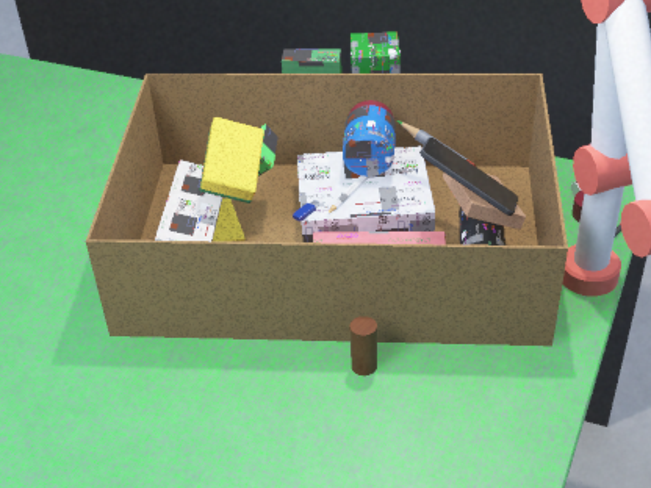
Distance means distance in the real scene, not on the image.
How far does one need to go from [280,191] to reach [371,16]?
1.642ft

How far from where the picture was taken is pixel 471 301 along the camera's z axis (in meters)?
1.344

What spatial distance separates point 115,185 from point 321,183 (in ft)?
1.027

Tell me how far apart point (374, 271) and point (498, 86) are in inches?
17.02

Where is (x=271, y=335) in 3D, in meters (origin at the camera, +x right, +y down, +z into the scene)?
(-0.073, 0.124, 1.410)

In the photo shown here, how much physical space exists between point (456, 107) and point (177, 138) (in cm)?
44.5

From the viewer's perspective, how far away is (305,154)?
169.9 centimetres

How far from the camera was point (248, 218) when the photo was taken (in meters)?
1.615

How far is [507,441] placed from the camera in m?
1.266

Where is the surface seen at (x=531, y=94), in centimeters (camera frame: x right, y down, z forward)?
(31.0, -22.4, 160.2)

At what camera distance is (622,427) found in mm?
2429

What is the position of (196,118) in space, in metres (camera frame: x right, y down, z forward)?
(-0.204, -0.198, 1.669)

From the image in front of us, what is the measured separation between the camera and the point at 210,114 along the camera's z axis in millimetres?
1663

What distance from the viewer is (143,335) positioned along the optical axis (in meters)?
1.427

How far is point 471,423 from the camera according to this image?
1.291 metres

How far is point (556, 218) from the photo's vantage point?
1.358 metres
